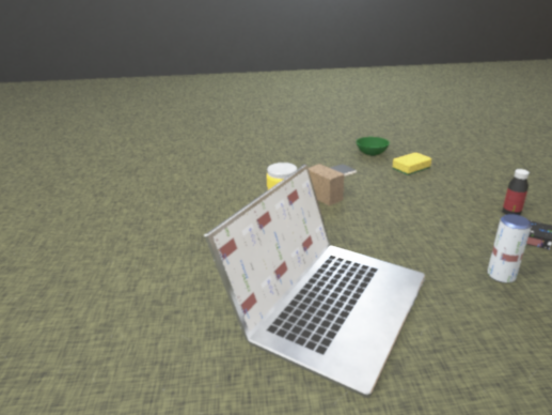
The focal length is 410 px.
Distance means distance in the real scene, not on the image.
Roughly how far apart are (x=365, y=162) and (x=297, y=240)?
0.681 metres

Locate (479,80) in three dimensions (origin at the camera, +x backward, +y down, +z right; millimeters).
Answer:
(-2562, -812, 1309)

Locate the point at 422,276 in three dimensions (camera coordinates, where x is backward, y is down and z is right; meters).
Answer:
(-0.825, 0.141, 0.300)

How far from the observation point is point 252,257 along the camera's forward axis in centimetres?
71.6

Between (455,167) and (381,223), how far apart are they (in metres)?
0.479

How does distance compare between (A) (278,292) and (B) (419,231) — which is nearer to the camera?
(A) (278,292)

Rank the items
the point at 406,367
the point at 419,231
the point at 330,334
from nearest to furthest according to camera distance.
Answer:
the point at 406,367 < the point at 330,334 < the point at 419,231

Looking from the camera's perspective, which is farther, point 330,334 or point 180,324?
point 180,324

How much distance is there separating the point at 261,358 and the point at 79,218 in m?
0.714

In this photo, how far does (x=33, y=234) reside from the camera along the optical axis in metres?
1.057

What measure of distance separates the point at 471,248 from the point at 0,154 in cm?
169.1

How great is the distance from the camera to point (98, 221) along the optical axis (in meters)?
1.104

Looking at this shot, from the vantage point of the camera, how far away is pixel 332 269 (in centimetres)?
85.8

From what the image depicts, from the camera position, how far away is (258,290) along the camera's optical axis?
0.724 metres

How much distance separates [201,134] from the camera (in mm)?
1755

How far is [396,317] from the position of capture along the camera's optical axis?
0.727 m

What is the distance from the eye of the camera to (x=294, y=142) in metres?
1.618

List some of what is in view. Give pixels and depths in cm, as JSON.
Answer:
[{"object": "can", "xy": [508, 248], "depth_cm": 77.6}, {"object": "laptop", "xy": [310, 288], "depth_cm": 80.6}, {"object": "sponge", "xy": [411, 164], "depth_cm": 129.3}, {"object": "box", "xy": [327, 184], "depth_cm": 111.3}]
